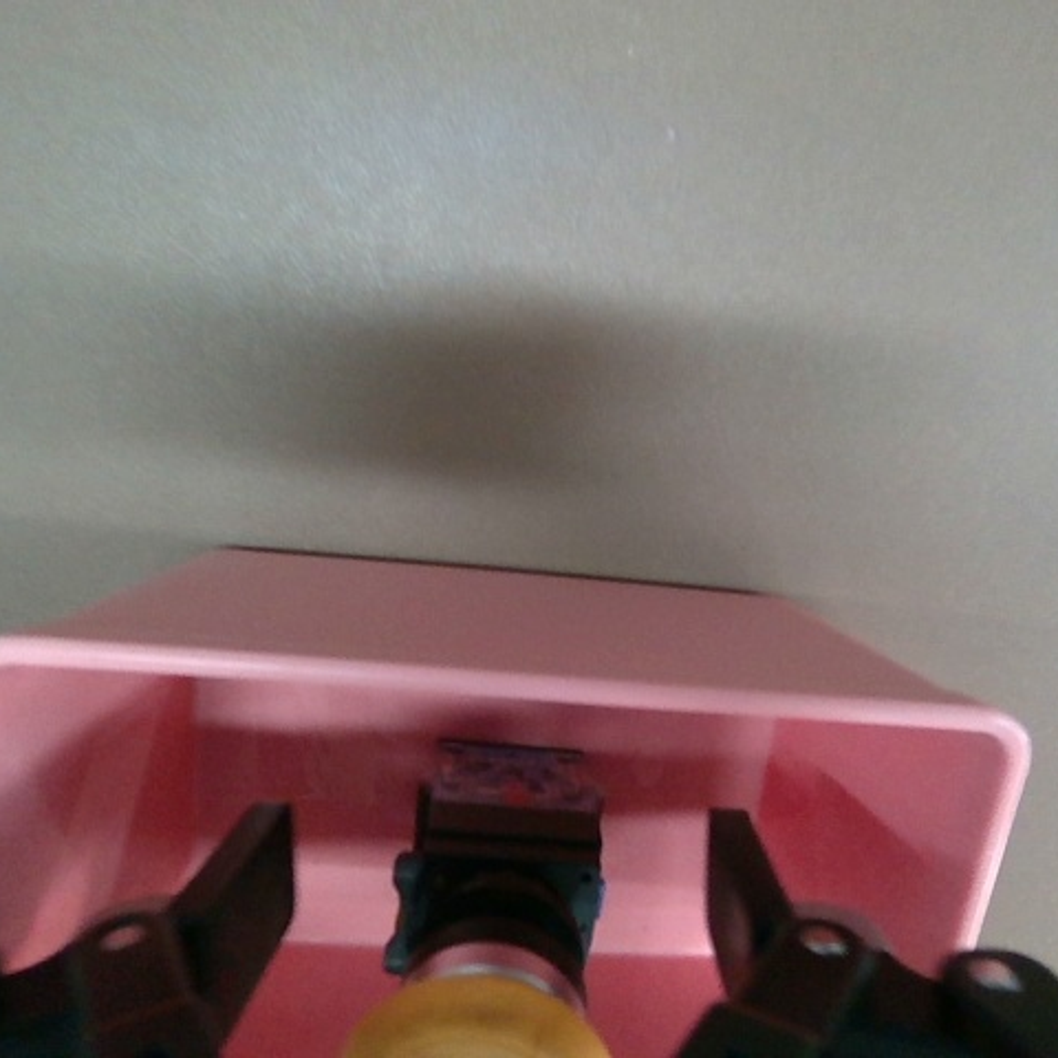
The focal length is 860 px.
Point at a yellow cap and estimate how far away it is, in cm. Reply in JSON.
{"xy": [481, 1015], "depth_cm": 11.3}
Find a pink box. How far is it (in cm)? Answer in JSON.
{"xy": [113, 732], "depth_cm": 14.3}
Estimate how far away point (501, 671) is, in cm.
11.6
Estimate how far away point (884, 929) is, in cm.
15.1
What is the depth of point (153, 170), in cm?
15.8
